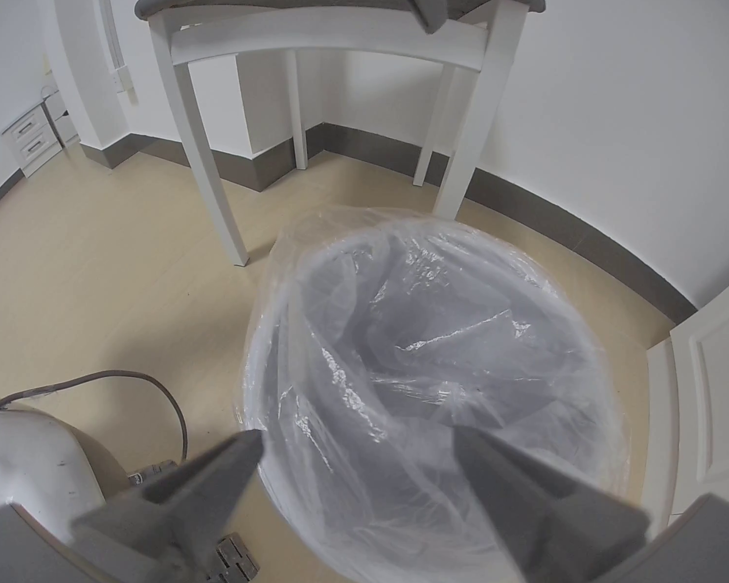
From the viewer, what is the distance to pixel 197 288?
16.54 inches

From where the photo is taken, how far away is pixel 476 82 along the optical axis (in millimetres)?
180

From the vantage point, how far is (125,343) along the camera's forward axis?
1.108 feet

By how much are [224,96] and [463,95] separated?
1.730 ft

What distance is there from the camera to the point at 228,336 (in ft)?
1.226

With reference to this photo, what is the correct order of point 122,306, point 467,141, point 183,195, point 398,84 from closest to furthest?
point 467,141
point 122,306
point 398,84
point 183,195

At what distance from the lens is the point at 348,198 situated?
0.604 m

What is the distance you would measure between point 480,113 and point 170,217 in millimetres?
694

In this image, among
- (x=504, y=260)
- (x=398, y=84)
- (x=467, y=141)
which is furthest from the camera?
(x=398, y=84)

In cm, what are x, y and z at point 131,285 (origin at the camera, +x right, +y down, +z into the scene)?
(-48.7, -1.9, 40.9)

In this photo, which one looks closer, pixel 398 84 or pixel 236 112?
pixel 236 112

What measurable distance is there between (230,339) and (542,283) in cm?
41.5

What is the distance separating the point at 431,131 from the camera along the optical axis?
20.85 inches

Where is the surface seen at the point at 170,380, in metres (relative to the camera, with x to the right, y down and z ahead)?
(-0.304, 0.136, 0.318)

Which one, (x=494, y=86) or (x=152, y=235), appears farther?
(x=152, y=235)

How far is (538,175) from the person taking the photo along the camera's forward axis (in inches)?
20.35

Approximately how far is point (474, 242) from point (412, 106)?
0.542 m

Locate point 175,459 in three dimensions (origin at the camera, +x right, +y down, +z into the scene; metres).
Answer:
(-0.264, 0.233, 0.256)

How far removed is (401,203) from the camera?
23.94 inches

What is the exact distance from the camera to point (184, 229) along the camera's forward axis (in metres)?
0.511

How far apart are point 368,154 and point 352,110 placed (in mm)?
132

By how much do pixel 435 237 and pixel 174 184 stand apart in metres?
0.816
